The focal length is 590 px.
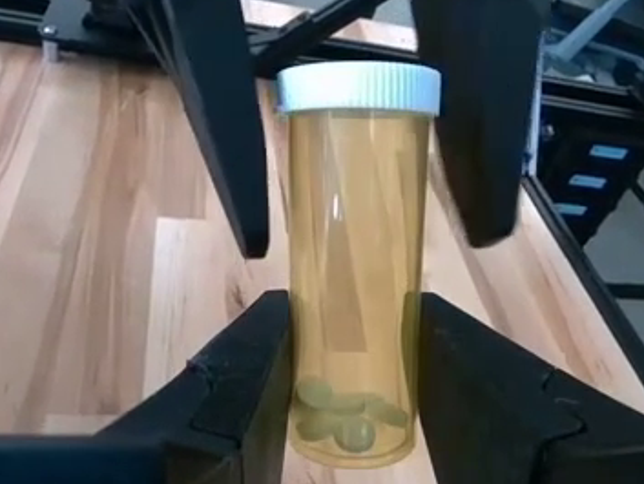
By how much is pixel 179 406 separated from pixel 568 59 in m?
2.05

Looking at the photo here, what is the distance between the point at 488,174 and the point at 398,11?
0.68m

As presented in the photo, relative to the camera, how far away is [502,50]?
0.10 meters

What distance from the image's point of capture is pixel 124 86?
0.49 m

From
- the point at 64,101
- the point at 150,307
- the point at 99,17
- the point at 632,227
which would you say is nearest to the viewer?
the point at 150,307

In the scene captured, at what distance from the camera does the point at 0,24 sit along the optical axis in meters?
0.48

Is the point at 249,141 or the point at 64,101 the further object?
the point at 64,101

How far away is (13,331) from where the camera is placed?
303 millimetres

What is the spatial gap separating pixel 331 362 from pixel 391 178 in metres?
0.03

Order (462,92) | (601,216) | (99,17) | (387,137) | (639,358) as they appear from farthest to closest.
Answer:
1. (601,216)
2. (99,17)
3. (639,358)
4. (462,92)
5. (387,137)

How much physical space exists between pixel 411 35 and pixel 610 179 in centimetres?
28.8

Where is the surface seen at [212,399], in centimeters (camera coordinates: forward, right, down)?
(6.6, -1.2, 1.7)

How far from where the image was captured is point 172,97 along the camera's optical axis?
1.615 ft

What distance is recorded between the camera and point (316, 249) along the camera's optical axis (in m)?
0.09

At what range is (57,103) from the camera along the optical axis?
1.469 ft

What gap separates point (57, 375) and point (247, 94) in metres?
0.24

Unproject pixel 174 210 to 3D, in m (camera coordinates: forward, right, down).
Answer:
(0.396, -0.100, -0.021)

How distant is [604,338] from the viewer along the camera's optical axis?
1.351 ft

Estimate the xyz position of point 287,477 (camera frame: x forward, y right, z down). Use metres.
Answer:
(0.286, -0.017, 0.112)

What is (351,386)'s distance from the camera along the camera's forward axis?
0.10 metres

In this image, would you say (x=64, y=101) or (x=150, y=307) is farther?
(x=64, y=101)

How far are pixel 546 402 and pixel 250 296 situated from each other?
30.1cm
